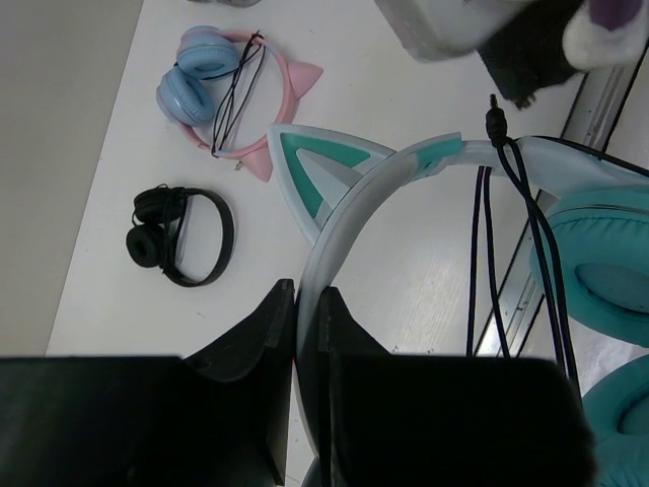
Which is closer to the camera if you compare the point at (x=263, y=353) and the point at (x=142, y=99)?
1) the point at (x=263, y=353)
2) the point at (x=142, y=99)
1
the depth at the point at (x=86, y=246)?
1) 0.387 meters
2) 0.719 meters
2
Depth of the point at (x=269, y=311) from the viewer?
1) 0.205 meters
2) 0.111 meters
2
What's the range from the camera to the point at (x=581, y=358)?
1) 0.797 meters
2) 0.398 meters
3) 0.564 meters
2
